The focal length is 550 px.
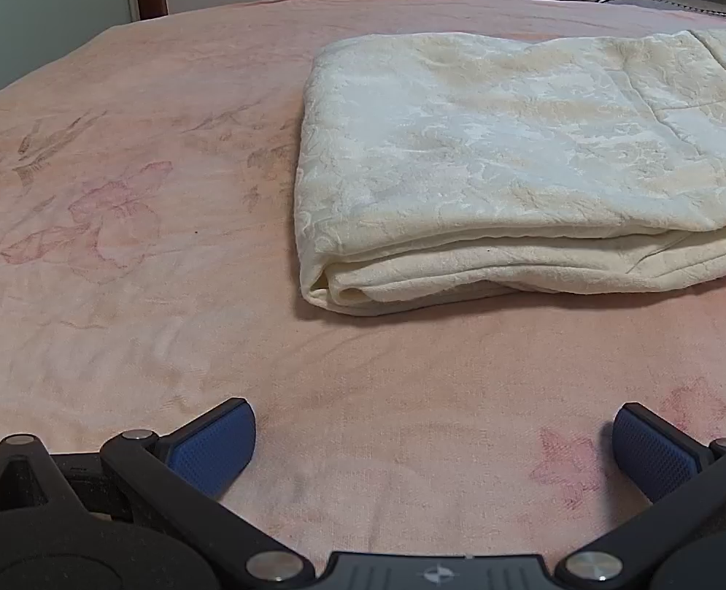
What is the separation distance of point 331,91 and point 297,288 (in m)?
0.114

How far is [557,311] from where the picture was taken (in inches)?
6.72

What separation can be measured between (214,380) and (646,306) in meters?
0.145

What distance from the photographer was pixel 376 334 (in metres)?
0.170

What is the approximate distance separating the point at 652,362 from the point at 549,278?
0.141 ft

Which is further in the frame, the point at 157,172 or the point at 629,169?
the point at 157,172

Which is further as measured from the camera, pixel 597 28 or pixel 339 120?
pixel 597 28

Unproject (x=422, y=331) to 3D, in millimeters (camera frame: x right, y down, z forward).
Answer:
(18, 11, 170)

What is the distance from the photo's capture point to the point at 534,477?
0.127 m

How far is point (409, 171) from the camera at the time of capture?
187 mm

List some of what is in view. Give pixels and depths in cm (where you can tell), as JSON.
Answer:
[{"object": "pink bed cover", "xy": [77, 258], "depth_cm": 21.1}, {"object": "cream patterned pants", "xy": [559, 163]}]

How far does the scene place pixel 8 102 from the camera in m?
0.391

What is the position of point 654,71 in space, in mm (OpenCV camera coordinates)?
(171, -135, 270)

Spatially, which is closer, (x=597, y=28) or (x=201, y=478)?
(x=201, y=478)

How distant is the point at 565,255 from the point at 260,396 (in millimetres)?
102

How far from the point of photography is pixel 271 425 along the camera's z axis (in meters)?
0.147

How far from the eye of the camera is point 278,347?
169 millimetres

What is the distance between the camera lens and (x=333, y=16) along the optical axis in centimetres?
52.1
